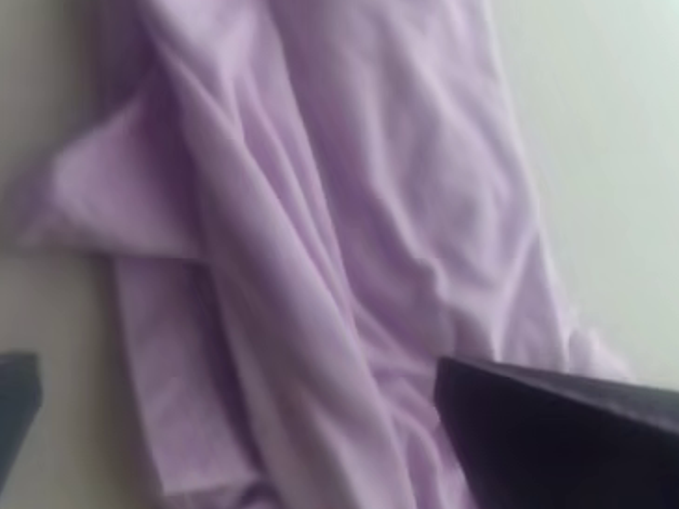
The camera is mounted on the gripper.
dist the spot at (551, 482) to the t-shirt located at (393, 99) (cm): 14.7
distance from the spot at (503, 266) to the spot at (328, 264) (cm): 5.9
dist the spot at (326, 346) to the spot at (173, 30) (cm): 9.8
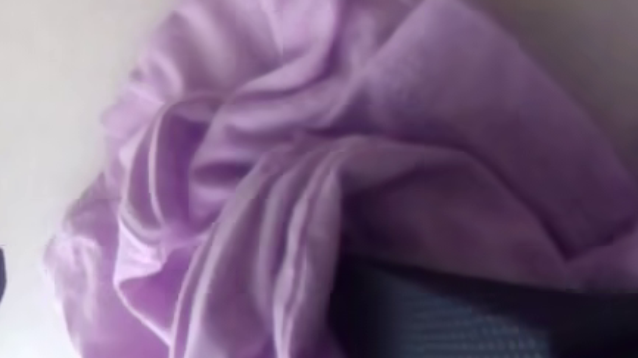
dist the shirt located at (456, 83) to the spot at (148, 159) (cm): 7.3
distance from the spot at (248, 298) to the spot at (488, 206) (cm): 5.1
dist the spot at (330, 16) to the spot at (298, 341) (cm): 6.5
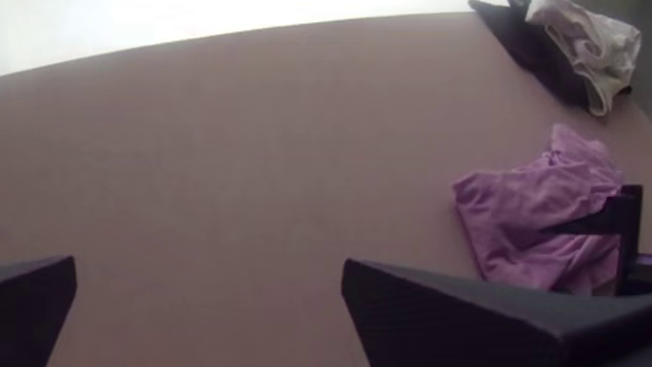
dist the spot at (562, 91) to the spot at (123, 197) (cm): 63.2
distance from the spot at (542, 54) to the spot at (245, 68) (cm): 49.9
dist the spot at (281, 75) to the spot at (236, 316) (cm): 26.6
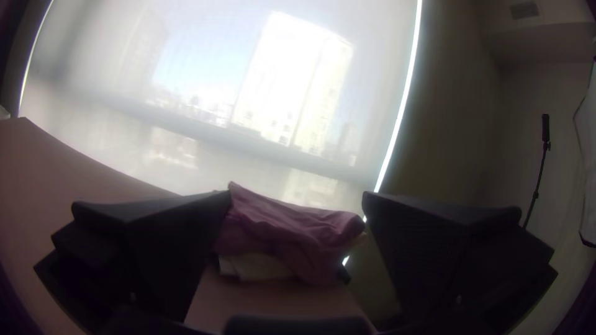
dist the spot at (412, 141) to the pink cloth located at (291, 232) (cm): 62.7
distance from the spot at (424, 299) to the spot at (451, 52) (cm): 89.8
dist the spot at (302, 18) to the spot at (225, 85) (cm): 33.9
